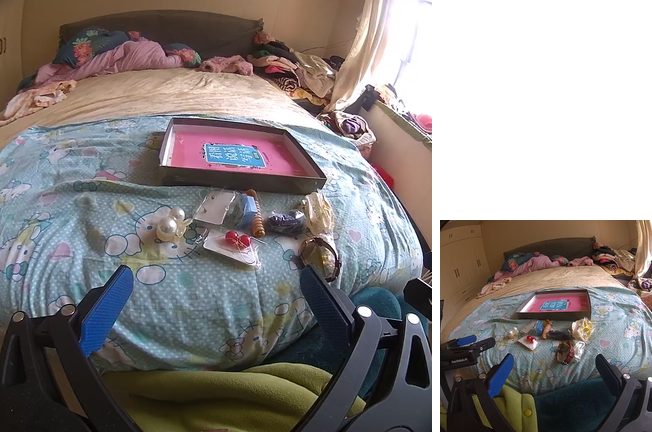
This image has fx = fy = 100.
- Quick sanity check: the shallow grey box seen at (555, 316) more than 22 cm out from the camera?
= Yes.
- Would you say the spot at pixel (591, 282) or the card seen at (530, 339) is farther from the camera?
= spot at pixel (591, 282)
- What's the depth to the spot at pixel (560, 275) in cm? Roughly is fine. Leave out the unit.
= 94
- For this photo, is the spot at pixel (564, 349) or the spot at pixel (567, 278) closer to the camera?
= spot at pixel (564, 349)
